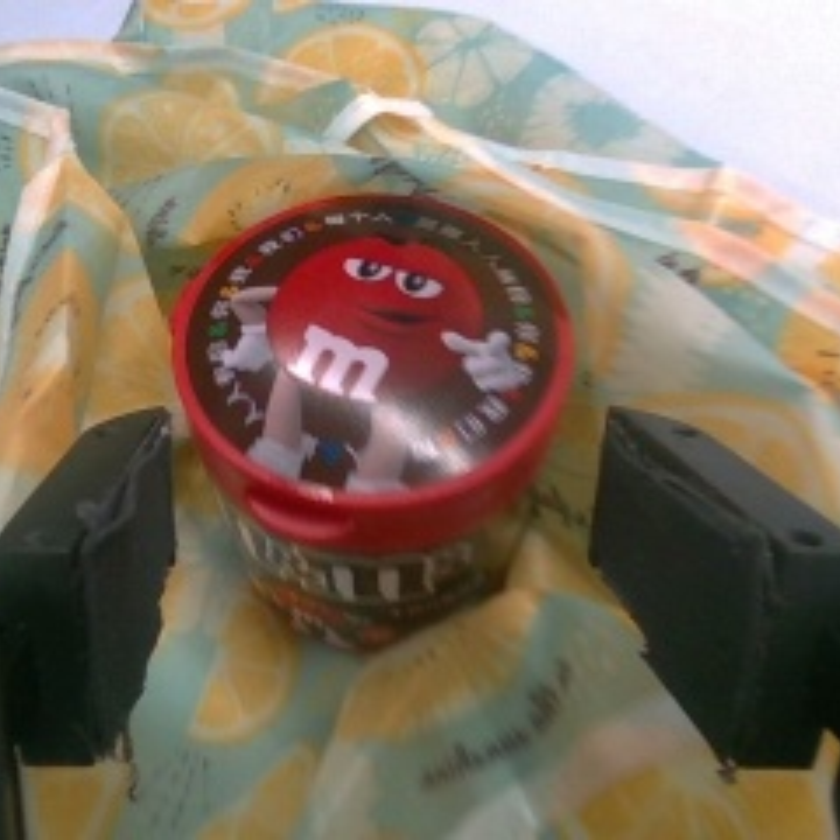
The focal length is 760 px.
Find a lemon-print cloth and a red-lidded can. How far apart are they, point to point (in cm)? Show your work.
Lemon-print cloth: pixel (106, 152), depth ~ 19.9 cm
Red-lidded can: pixel (376, 344), depth ~ 11.7 cm
Difference in the image plane ~ 8.7 cm
Depth difference = 19.9 - 11.7 = 8.2 cm
Distance = sqrt(difference in the image plane**2 + depth difference**2) = sqrt(8.7**2 + 8.2**2) = 12.0 cm
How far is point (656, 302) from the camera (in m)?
0.116
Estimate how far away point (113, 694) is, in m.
0.074
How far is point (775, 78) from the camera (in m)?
0.267
